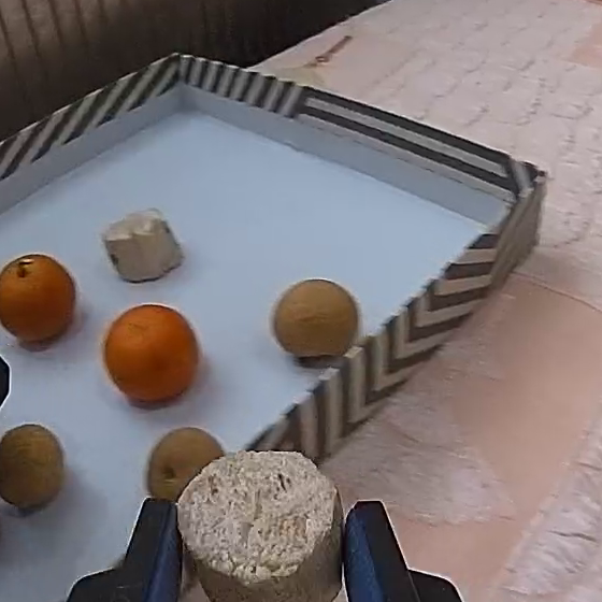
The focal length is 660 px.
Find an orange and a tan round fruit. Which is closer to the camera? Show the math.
Orange: pixel (152, 344), depth ≈ 20.4 cm
Tan round fruit: pixel (182, 452), depth ≈ 17.8 cm
Comparison: 17.8 < 20.4
Closer to the camera: tan round fruit
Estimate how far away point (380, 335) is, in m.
0.180
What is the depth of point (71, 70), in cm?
46.8
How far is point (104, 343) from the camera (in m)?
0.211
